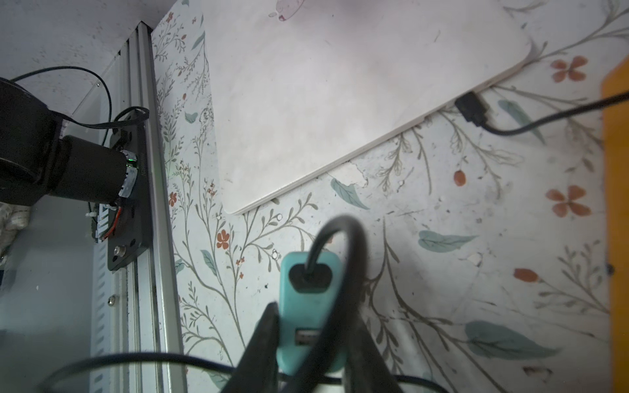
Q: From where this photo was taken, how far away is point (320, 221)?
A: Roughly 6.0in.
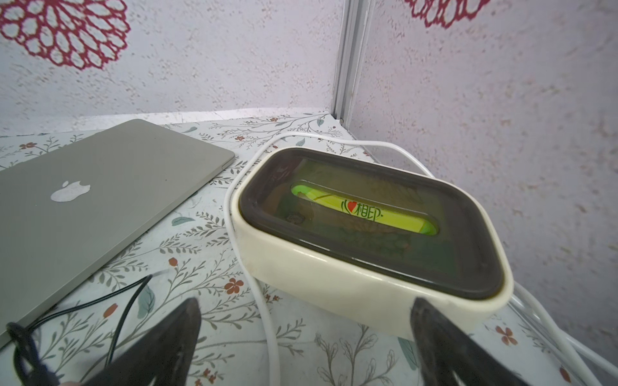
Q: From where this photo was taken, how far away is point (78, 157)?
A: Roughly 11.2in.
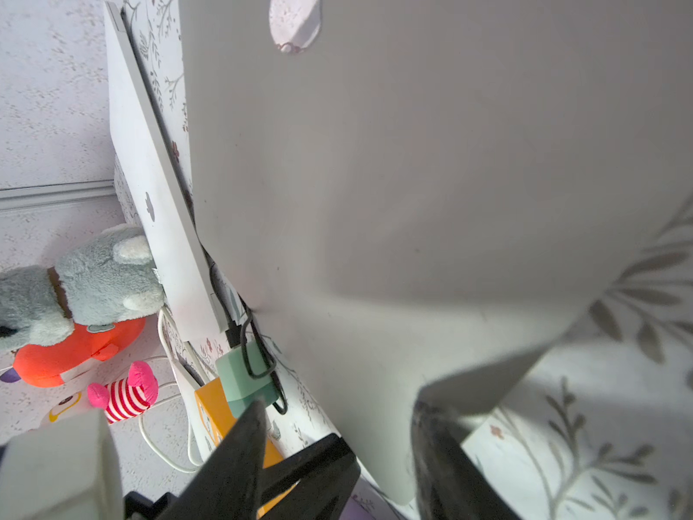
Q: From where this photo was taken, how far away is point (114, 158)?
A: Roughly 22.7in.
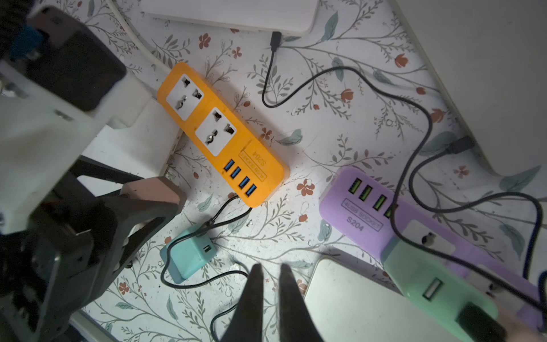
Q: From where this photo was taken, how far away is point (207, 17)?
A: Roughly 8.4in.
